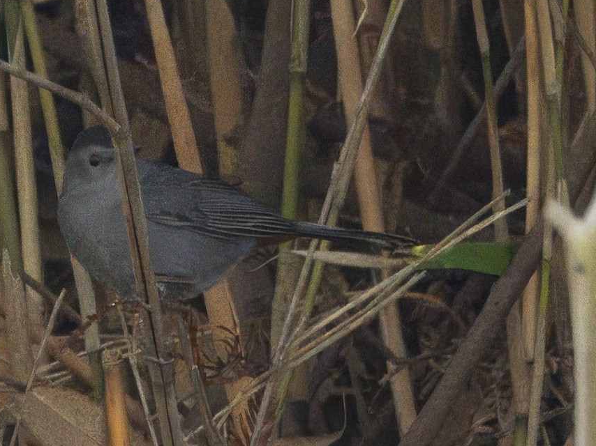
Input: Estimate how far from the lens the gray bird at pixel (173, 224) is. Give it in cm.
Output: 87.7 centimeters
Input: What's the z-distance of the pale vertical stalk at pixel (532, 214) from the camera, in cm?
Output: 79.7 centimeters
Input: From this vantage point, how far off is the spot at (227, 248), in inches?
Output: 34.1 inches
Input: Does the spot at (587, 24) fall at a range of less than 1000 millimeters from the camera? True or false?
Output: true
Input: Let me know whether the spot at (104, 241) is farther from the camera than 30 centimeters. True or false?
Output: true
